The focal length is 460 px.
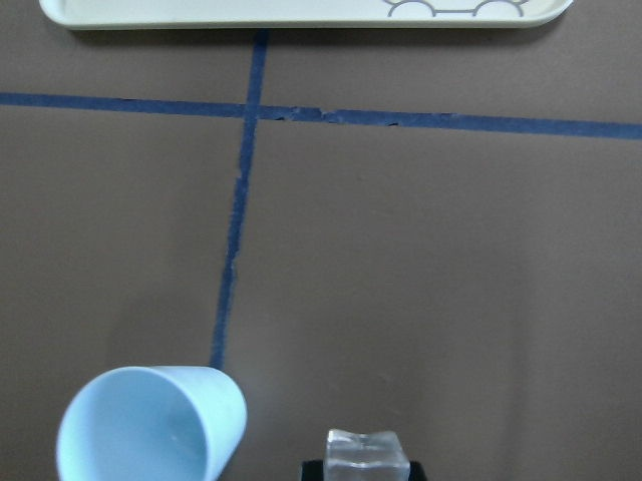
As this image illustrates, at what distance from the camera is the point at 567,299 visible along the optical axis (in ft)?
0.887

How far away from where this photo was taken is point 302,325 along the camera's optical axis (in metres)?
0.293

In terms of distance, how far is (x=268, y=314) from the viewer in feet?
0.976

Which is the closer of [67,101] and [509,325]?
[509,325]

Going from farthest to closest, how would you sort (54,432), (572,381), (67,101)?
(67,101) > (54,432) > (572,381)

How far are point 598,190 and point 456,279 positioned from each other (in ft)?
0.322

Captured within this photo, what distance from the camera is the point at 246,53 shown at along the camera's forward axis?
324 millimetres

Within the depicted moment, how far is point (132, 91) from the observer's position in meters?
0.335

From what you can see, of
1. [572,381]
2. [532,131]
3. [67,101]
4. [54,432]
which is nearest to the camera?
[572,381]

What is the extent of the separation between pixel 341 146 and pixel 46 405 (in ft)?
0.870

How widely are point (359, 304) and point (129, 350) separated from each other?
0.514 feet

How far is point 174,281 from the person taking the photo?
311 mm

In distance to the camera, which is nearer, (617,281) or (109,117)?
(617,281)

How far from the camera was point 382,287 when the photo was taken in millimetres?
288

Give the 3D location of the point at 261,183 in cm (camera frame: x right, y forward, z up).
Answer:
(-4.1, 31.0, 3.7)

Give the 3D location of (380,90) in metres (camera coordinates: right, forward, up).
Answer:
(0.038, 0.305, 0.098)

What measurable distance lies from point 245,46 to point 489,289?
231mm

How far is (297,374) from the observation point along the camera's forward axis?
0.289 metres

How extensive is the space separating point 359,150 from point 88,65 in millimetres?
215

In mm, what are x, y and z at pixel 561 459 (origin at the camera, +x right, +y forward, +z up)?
(134, 260, -124)

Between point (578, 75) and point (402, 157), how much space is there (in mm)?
118

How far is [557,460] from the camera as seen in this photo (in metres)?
0.260

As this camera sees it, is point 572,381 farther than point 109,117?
No
